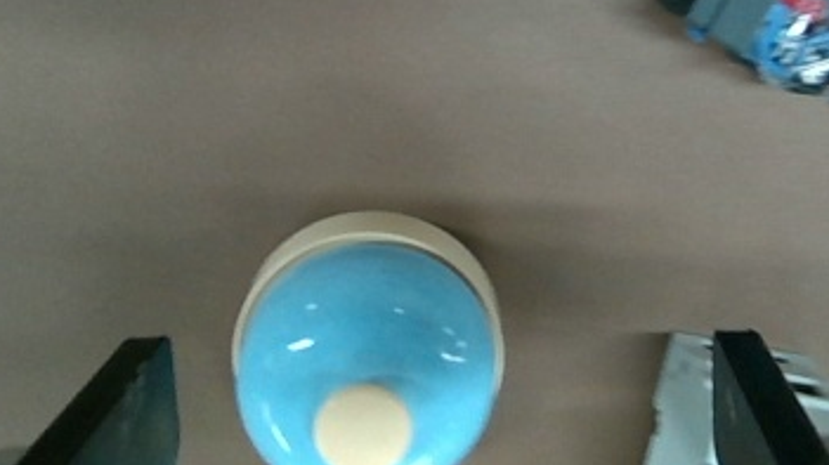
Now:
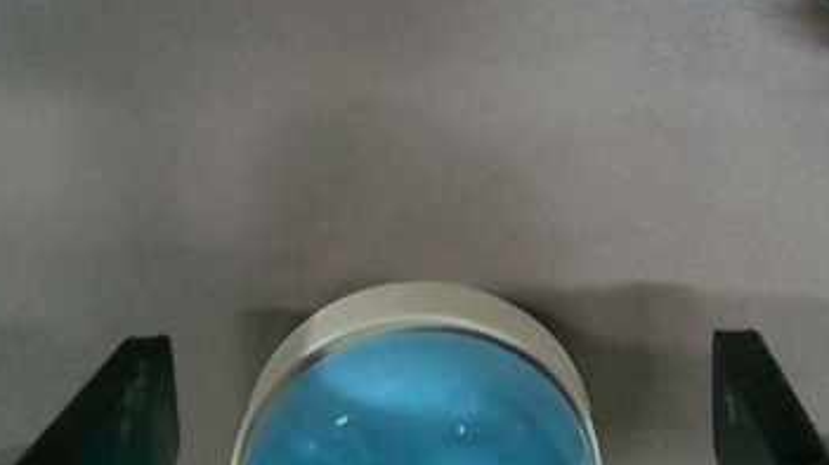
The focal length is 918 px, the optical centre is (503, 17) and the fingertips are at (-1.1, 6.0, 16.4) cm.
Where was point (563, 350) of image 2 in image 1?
[474, 258]
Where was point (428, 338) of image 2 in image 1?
[375, 250]
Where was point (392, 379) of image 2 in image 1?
[349, 279]
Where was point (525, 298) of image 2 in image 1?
[449, 219]
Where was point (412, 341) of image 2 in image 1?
[363, 252]
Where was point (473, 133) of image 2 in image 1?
[407, 100]
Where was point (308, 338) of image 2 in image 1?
[290, 248]
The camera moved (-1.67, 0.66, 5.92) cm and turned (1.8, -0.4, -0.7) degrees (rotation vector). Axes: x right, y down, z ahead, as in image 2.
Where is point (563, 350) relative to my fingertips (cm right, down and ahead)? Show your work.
Same point in image 1: (474, 258)
Lens distortion: small
Corrected for the turn = (474, 258) rotated by (-1.8, 0.4, 0.7) degrees = (477, 289)
Shift in x = 477 - 563 = -86 px
Pixels from centre = 477 - 503 = -26 px
Depth = (focal length × move right - pixels from centre × move ahead) / shift = (918 × (-1.67) - (-26) × 5.92) / (-86) = (-1533.06 - (-153.92)) / (-86) = -1379.14 / (-86) = 16.0 cm
Right of the camera = (x - centre x) × depth / focal length = (563 - 503) × 16.0 / 918 = 1.0 cm
Down from the camera = (y - centre y) × depth / focal length = (350 - 17) × 16.0 / 918 = 5.8 cm
Offset = (right, down, depth) - fingertips = (1.0, 5.8, 16.0) - (-1.1, 6.0, 16.4) = (2.1, -0.2, -0.4) cm
Would closing now pinch that exact spot? maybe
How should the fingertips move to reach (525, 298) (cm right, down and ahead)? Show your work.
Same point in image 1: (449, 219)
Lens distortion: small
Corrected for the turn = (449, 219) rotated by (-1.8, 0.4, 0.7) degrees = (452, 249)
Shift in x = 452 - 525 = -73 px
Pixels from centre = 452 - 503 = -51 px
Depth = (focal length × move right - pixels from centre × move ahead) / shift = (918 × (-1.67) - (-51) × 5.92) / (-73) = (-1533.06 - (-301.92)) / (-73) = -1231.14 / (-73) = 16.9 cm
Right of the camera = (x - centre x) × depth / focal length = (525 - 503) × 16.9 / 918 = 0.4 cm
Down from the camera = (y - centre y) × depth / focal length = (298 - 17) × 16.9 / 918 = 5.2 cm
Offset = (right, down, depth) - fingertips = (0.4, 5.2, 16.9) - (-1.1, 6.0, 16.4) = (1.5, -0.8, 0.5) cm
Would closing now pinch that exact spot? yes
